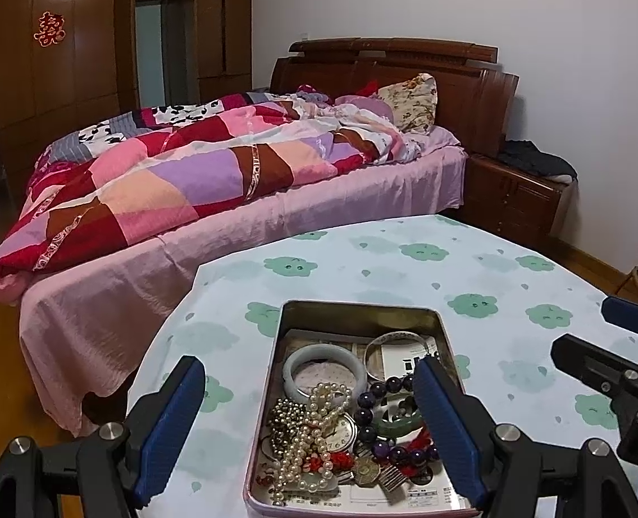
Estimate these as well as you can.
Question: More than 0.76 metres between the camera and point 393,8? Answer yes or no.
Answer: Yes.

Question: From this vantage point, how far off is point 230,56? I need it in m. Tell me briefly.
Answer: I'd say 3.01 metres.

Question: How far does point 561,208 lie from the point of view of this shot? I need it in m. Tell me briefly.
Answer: 1.38 metres from the camera.

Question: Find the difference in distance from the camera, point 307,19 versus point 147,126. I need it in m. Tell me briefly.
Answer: By about 0.80 metres.

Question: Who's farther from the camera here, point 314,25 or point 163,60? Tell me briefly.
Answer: Point 163,60 is deeper.

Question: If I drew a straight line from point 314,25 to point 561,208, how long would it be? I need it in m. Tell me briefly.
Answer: Straight line: 2.37 metres.

